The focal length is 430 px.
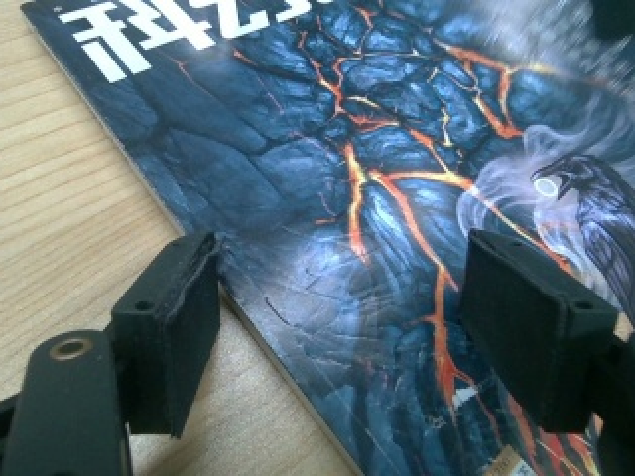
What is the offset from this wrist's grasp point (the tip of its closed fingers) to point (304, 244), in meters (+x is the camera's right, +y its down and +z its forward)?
(-0.008, -0.006, 0.000)

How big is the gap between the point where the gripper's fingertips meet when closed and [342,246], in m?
0.006

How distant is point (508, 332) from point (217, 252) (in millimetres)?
61

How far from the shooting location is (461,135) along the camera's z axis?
0.142 metres

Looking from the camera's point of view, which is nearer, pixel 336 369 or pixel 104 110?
pixel 336 369

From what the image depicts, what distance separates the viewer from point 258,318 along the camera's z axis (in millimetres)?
103

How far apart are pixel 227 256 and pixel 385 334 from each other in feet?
0.144

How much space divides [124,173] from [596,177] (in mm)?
147

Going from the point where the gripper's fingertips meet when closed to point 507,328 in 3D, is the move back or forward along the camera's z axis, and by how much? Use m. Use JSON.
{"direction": "back", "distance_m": 0.035}

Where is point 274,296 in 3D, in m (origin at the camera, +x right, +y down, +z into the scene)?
(-0.011, 0.014, 0.106)

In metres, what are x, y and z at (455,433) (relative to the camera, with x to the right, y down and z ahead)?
(0.031, 0.044, 0.097)

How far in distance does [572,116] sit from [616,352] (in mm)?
115

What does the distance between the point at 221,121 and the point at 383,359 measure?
0.084 meters

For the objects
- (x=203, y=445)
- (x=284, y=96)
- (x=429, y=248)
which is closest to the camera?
(x=203, y=445)

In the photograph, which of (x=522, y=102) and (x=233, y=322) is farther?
(x=522, y=102)

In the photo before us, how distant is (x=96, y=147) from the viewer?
12.9 centimetres

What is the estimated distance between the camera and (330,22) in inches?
6.46

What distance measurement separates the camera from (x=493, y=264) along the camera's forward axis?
0.273 feet

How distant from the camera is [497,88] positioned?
6.15 inches

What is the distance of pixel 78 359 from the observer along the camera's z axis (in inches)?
2.31

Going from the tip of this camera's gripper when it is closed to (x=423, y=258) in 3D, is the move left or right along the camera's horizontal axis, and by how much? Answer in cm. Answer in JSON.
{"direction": "right", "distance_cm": 2.4}

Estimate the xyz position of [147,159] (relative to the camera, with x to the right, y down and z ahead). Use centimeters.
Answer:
(-4.9, -2.2, 12.1)

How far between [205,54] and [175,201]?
0.061m

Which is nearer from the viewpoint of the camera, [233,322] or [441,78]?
[233,322]

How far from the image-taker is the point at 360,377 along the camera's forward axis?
0.100 m

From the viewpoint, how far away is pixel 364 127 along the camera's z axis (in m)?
0.138

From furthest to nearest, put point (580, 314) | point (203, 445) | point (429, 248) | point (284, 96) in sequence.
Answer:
point (284, 96), point (429, 248), point (203, 445), point (580, 314)
